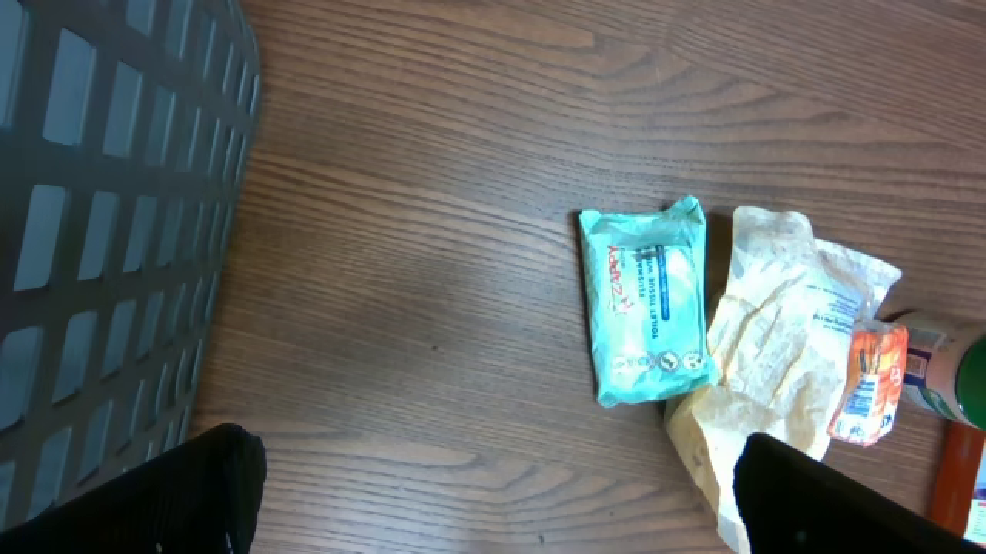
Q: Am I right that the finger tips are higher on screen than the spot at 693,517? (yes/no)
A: Yes.
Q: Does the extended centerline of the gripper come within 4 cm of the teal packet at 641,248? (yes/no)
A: No.
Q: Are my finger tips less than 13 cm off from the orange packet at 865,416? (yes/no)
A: No.
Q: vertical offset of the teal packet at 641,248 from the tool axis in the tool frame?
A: 4.6 cm down.
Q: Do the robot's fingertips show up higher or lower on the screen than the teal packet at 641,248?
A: Lower.
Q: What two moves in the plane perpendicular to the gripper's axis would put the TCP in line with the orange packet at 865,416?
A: 23.1 cm to the right / 14.1 cm down.
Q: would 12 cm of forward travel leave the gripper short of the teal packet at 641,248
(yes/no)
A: Yes.
